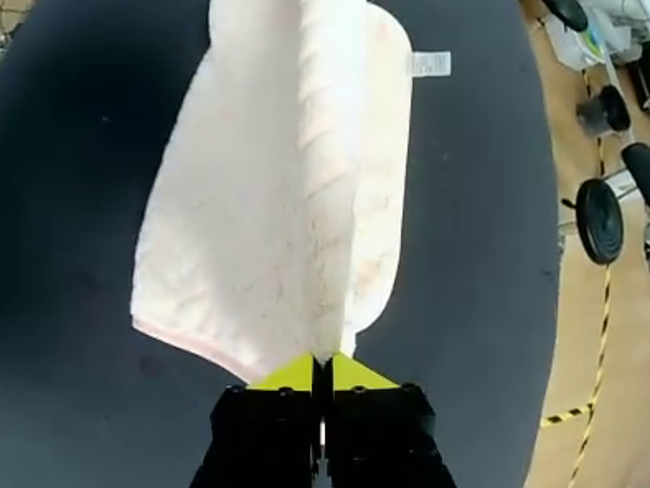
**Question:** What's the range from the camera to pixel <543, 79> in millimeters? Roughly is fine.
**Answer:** 1332 millimeters.

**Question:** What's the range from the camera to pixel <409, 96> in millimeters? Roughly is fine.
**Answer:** 310 millimeters.

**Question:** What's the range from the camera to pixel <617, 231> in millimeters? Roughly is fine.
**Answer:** 885 millimeters.

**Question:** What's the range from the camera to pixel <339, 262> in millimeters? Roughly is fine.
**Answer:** 121 millimeters.

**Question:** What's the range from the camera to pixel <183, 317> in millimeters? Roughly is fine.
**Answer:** 240 millimeters.

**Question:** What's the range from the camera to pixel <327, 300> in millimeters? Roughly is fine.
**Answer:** 118 millimeters.

